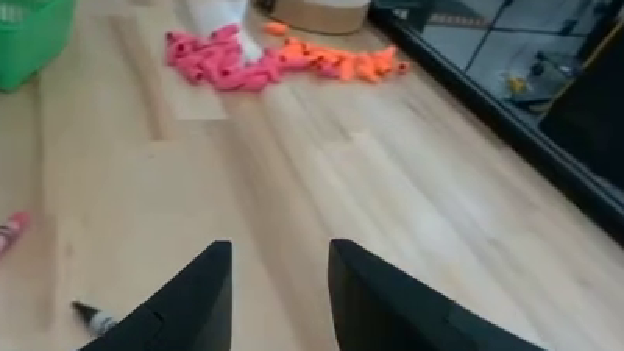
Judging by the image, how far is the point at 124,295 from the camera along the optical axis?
0.773 feet

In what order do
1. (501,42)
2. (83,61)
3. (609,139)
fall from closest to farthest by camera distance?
(83,61) → (609,139) → (501,42)

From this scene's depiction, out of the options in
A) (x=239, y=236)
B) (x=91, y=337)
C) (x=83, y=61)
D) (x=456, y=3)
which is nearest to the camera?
(x=91, y=337)

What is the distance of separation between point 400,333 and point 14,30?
320 millimetres

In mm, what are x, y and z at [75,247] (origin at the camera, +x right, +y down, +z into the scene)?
(-122, 37, 247)

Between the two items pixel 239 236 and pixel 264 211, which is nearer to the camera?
pixel 239 236

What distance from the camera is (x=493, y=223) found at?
1.227 feet

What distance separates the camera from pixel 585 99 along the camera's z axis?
2.17 m

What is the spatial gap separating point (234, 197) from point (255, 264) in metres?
0.05

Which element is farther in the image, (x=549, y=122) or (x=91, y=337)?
(x=549, y=122)

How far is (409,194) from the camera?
37.4 cm

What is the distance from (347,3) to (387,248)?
0.34 meters

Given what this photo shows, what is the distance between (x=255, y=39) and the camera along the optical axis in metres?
0.51

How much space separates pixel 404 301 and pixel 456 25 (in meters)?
3.46

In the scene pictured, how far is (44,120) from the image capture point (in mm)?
317

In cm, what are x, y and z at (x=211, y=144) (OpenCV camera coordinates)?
(-7.2, -2.2, 35.2)

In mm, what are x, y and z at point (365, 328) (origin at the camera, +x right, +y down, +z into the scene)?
(9, 25, 86)

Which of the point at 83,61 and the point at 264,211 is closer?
the point at 264,211

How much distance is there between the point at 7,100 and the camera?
1.054 ft

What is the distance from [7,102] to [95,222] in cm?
13.0

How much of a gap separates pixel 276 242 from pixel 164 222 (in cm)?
6.6

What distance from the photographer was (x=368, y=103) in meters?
0.47

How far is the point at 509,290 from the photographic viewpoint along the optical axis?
32.4cm
